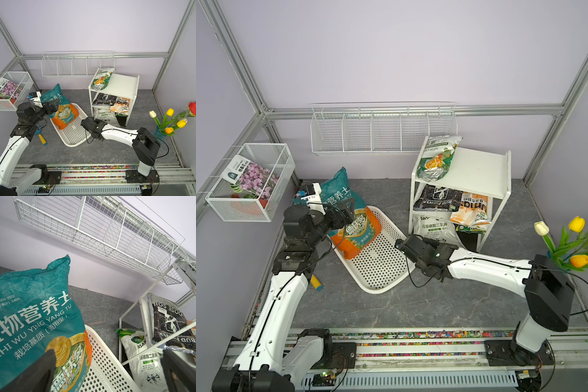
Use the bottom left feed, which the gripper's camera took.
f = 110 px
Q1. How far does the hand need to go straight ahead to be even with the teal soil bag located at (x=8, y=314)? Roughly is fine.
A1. Roughly 3 in ahead of the tips.

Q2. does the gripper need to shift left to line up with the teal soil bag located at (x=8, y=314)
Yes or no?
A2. Yes

